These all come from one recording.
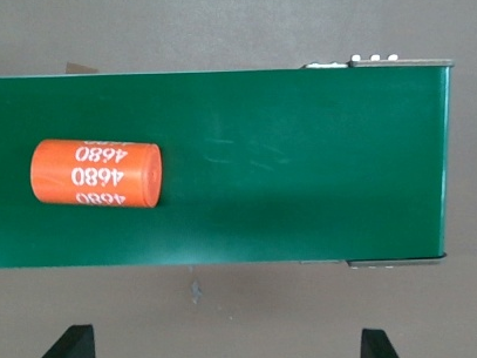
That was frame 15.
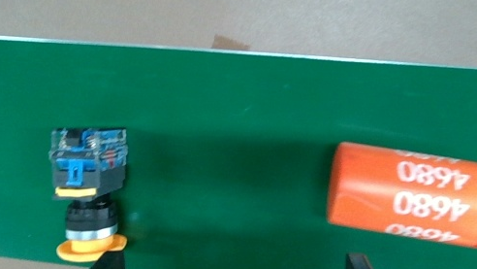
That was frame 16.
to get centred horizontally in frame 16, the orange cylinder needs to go left.
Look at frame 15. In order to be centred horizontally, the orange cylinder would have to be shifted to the right.
